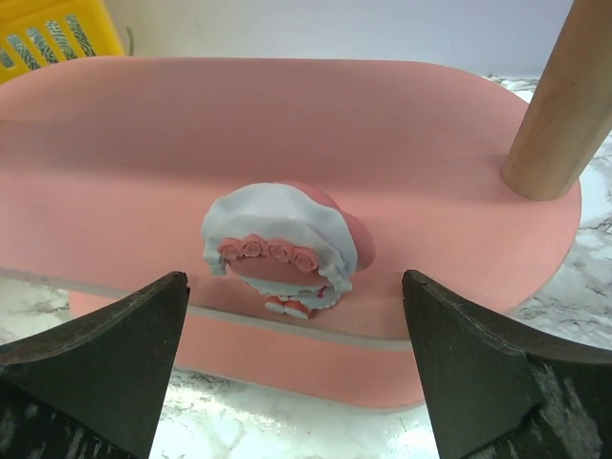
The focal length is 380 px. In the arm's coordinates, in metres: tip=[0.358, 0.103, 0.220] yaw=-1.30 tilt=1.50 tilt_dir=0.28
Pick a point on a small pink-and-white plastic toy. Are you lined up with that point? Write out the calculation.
Small pink-and-white plastic toy: pixel (285, 238)
Going straight down, the gripper lands at: (293, 281)
Offset right in the picture ~ 0.005 m (as if seen from straight overhead; perspective puts the point's pixel left of the landing spot)
Offset up in the picture ~ -0.010 m (as if seen from straight overhead; perspective puts the point's pixel above the landing spot)
Picture right, in the arm's axes = (cos(yaw), sin(yaw)) = (cos(-1.30), sin(-1.30)) = (0.267, -0.964)
Picture up, in the arm's axes = (-sin(yaw), cos(yaw)) = (0.964, 0.267)
Move = offset right * picture right + offset up * picture up = 0.005 * (0.267, -0.964) + (-0.010) * (0.964, 0.267) = (-0.008, -0.007) m
Target = tip + move = (0.358, 0.103) + (-0.008, -0.007) = (0.350, 0.096) m
Length of the move = sqrt((-0.008)**2 + (-0.007)**2) = 0.011 m
Lined up (within 0.02 m)? 0.011 < 0.02, so yes
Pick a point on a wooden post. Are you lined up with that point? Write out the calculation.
Wooden post: pixel (566, 124)
Going straight down, the gripper lands at: (293, 281)
Offset right in the picture ~ 0.107 m
Offset up in the picture ~ 0.040 m
Picture right, in the arm's axes = (cos(yaw), sin(yaw)) = (cos(-1.30), sin(-1.30)) = (0.267, -0.964)
Picture up, in the arm's axes = (-sin(yaw), cos(yaw)) = (0.964, 0.267)
Move = offset right * picture right + offset up * picture up = 0.107 * (0.267, -0.964) + 0.040 * (0.964, 0.267) = (0.067, -0.092) m
Target = tip + move = (0.358, 0.103) + (0.067, -0.092) = (0.425, 0.011) m
Length of the move = sqrt(0.067**2 + (-0.092)**2) = 0.114 m
Lined up (within 0.02 m)? 0.114 >= 0.02, so no
